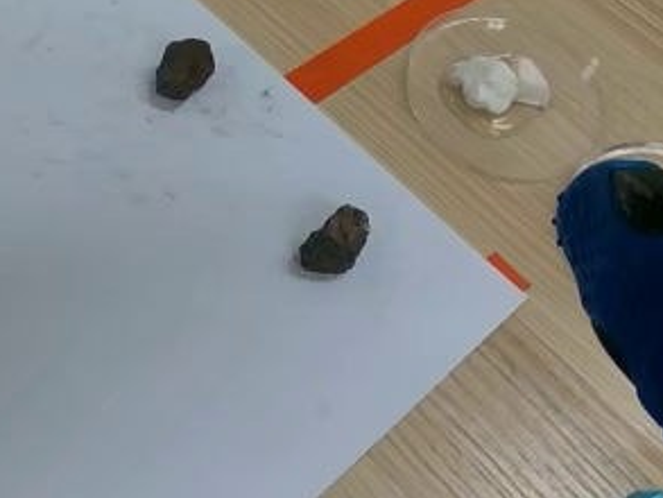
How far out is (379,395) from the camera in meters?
0.31

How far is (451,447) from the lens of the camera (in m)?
0.30

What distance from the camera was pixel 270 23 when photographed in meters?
0.39

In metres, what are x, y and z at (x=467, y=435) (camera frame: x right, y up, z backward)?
(0.046, -0.063, -0.307)

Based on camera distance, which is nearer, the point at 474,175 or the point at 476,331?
the point at 476,331

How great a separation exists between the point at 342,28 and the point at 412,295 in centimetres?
13.4

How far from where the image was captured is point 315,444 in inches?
11.73

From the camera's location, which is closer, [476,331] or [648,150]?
[476,331]

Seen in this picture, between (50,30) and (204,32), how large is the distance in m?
0.07

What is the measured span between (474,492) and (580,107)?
0.587ft

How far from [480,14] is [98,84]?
0.18 m

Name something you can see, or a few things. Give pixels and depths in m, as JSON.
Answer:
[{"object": "white paper sheet", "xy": [32, 245], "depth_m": 0.319}]

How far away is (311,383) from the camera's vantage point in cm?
30.8

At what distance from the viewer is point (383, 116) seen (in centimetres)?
37.1

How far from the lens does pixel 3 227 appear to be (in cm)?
32.1

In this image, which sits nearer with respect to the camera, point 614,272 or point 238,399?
point 614,272

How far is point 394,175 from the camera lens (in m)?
0.36

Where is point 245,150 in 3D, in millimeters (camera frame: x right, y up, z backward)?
(-34, 40, -352)
